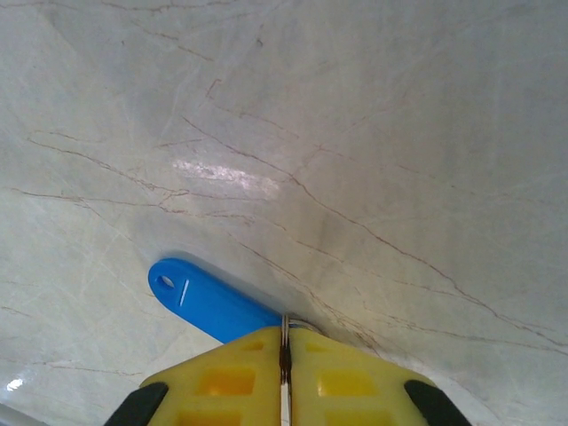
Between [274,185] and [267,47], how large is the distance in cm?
2.8

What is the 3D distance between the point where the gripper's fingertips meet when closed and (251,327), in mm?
11

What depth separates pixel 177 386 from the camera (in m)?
0.063

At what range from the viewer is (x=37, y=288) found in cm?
12.9

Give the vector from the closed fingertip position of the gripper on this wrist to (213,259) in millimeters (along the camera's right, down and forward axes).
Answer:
(-20, -23, 2)

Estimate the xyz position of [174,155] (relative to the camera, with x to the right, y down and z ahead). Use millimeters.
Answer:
(-25, -14, 83)

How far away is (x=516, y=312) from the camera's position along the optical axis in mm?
76

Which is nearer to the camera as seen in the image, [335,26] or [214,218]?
[335,26]

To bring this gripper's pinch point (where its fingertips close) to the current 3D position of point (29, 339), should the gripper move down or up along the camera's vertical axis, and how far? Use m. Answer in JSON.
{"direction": "down", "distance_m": 0.019}

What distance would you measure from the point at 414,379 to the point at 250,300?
47mm

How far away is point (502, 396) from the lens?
88mm

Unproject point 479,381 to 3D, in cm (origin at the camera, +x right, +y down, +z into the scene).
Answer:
(5.1, 4.2, 8.8)

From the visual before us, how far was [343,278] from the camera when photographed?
0.085 m

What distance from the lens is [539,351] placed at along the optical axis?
7.9 centimetres

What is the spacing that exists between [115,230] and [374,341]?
7.9 cm

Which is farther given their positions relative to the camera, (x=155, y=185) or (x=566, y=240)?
(x=155, y=185)

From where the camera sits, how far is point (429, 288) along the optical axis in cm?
7.9

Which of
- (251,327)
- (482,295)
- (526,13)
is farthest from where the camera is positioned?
(251,327)

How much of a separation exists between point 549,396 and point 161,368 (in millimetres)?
119

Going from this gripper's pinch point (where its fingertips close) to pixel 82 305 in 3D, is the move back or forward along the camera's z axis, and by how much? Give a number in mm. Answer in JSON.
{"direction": "forward", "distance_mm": 32}

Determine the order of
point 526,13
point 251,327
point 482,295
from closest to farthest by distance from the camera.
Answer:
point 526,13 < point 482,295 < point 251,327

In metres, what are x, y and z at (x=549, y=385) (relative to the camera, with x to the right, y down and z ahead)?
(0.064, 0.041, 0.082)

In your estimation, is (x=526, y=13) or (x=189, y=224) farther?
(x=189, y=224)

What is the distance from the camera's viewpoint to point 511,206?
0.066 metres

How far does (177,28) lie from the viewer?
69mm

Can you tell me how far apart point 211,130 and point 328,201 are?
3.0 cm

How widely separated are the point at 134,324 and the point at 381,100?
0.107 meters
